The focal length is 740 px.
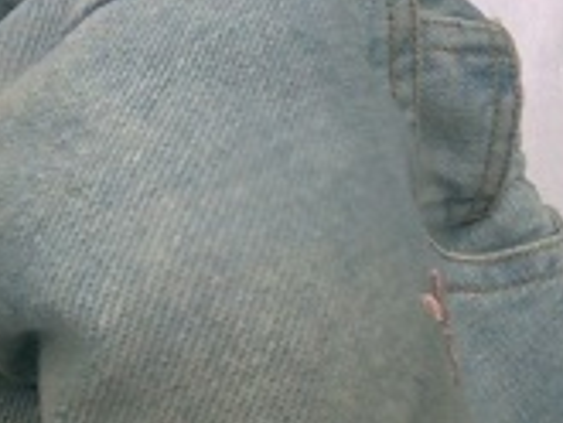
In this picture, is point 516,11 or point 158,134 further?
point 516,11

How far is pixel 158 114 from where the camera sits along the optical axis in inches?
3.69

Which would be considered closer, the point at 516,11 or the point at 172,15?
the point at 172,15

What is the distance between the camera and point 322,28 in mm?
111

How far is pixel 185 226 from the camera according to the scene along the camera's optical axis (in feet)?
0.275

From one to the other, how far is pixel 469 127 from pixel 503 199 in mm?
29

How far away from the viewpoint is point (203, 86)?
99mm

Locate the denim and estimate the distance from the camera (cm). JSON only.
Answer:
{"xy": [271, 322], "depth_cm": 8.1}

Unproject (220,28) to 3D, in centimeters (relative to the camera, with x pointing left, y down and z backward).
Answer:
(0.9, -2.6, -10.5)

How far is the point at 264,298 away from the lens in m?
0.082

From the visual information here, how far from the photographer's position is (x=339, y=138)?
0.334 feet

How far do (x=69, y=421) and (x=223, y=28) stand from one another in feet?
0.186

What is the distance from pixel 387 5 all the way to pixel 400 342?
0.075 metres

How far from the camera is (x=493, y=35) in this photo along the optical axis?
0.167 metres

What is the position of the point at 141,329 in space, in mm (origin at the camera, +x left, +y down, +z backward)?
(15, 13, -78)

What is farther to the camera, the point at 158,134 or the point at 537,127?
the point at 537,127

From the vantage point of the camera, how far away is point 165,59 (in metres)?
0.101

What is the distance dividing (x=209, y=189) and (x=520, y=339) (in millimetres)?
111
